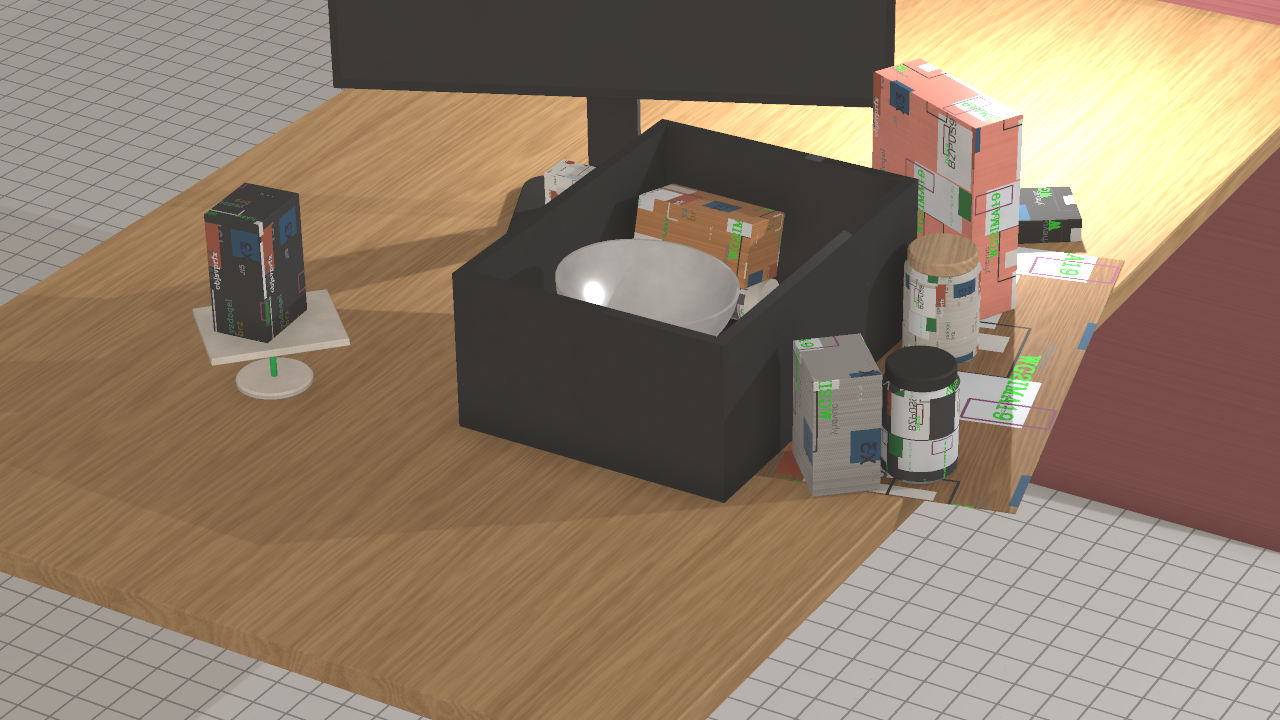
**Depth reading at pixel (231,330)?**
It's roughly 3.44 metres from the lens.

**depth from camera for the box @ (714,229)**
The camera is 3.52 metres from the box @ (714,229).

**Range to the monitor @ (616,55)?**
The monitor @ (616,55) sits about 3.70 metres away.

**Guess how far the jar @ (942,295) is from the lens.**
I'd say 3.46 metres.

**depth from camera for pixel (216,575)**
Roughly 3.18 metres.

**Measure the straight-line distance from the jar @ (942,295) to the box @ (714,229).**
Roughly 0.24 metres.

